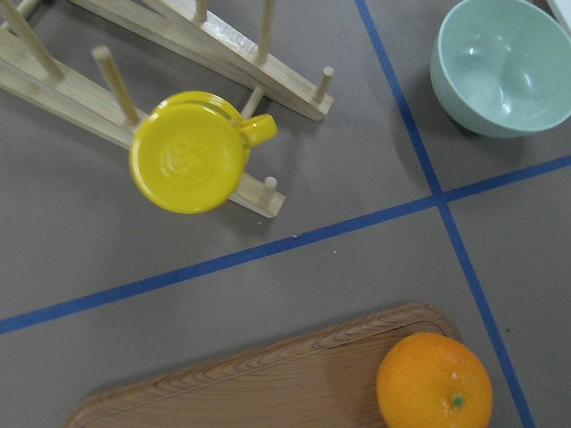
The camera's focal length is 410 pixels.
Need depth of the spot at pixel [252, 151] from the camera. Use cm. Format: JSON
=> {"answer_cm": 34.8}
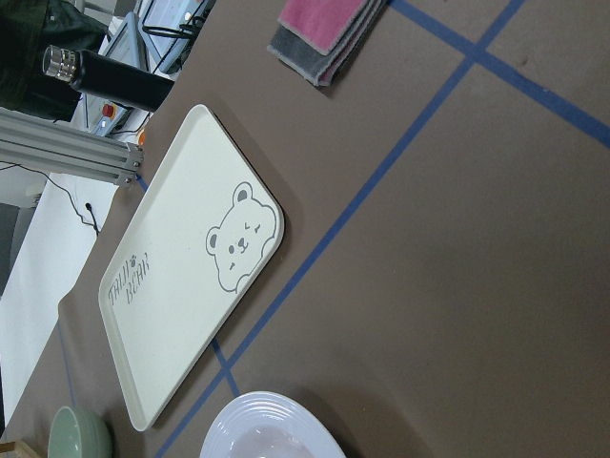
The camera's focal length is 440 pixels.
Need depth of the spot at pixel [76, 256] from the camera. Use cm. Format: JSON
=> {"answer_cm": 114.9}
